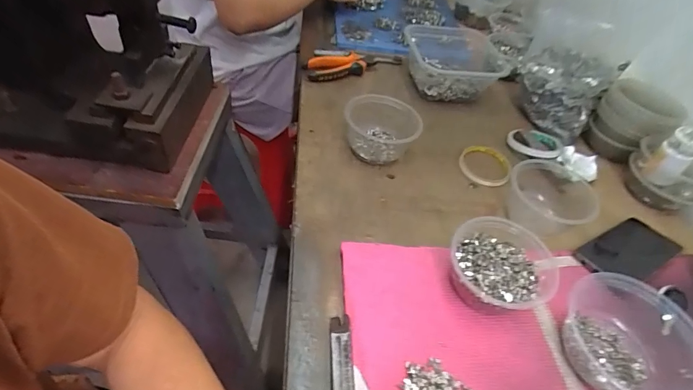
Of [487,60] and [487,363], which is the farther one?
[487,60]

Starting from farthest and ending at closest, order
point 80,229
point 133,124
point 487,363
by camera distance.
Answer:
1. point 133,124
2. point 487,363
3. point 80,229

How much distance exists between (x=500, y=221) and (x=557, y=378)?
17.0 cm

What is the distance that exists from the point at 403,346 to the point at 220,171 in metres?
0.569

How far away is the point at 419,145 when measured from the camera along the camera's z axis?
2.116ft

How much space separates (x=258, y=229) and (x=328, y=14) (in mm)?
567

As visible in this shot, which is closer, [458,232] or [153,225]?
[458,232]

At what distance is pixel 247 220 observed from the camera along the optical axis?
1.059 meters

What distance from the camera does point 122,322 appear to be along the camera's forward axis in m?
0.327

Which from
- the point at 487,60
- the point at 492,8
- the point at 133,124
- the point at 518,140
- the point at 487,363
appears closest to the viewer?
the point at 487,363

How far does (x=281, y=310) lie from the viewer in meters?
1.186

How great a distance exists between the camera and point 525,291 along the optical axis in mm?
426

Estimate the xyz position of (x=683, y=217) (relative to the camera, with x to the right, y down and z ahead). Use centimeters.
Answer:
(50.4, 3.4, 59.3)

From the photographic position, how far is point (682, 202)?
59.5 centimetres

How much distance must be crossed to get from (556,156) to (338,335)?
0.468 metres

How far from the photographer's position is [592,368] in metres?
0.388

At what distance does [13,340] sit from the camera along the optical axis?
0.787 feet

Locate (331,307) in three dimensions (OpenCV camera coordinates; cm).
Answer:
(-1.6, 12.3, 43.3)

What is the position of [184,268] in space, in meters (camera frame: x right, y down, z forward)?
(-0.264, 0.121, 0.646)

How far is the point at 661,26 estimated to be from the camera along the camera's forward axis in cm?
63.4

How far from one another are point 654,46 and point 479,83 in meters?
0.283

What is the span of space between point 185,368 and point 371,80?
60.4 centimetres
